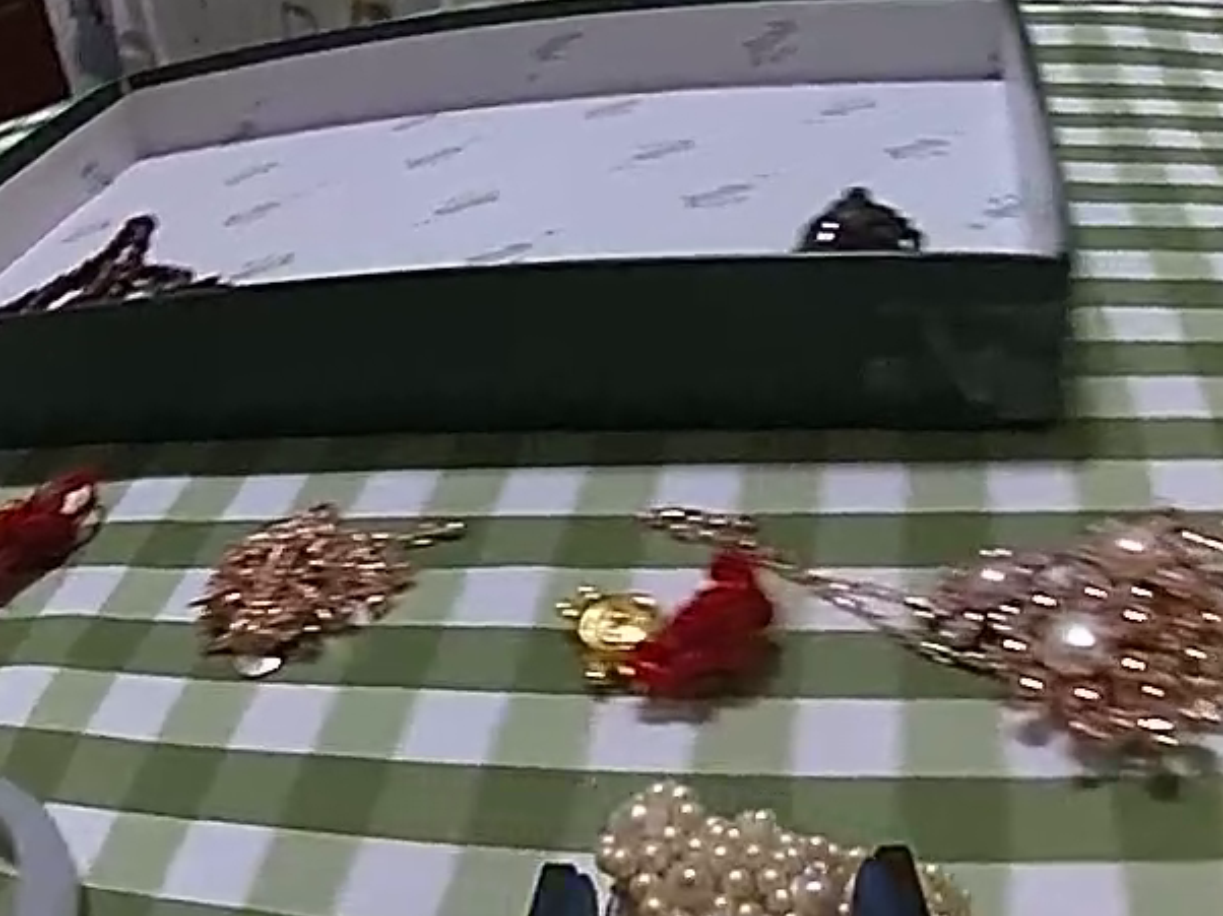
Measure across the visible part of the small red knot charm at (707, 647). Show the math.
Real size ≈ 2.2 cm
Edge pixels: (665, 698), (762, 583)
Size in the image = sqrt((762 - 665)^2 + (698 - 583)^2) = 150 px
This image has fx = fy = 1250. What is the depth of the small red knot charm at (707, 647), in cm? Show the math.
Distance = focal length * real size / size in the image = 1250 * 2.2 / 150 = 18.3 cm
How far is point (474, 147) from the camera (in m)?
0.37
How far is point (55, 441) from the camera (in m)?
0.26
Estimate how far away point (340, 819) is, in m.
0.17
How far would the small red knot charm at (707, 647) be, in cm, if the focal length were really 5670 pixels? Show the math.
Distance = focal length * real size / size in the image = 5670 * 2.2 / 150 = 83.2 cm
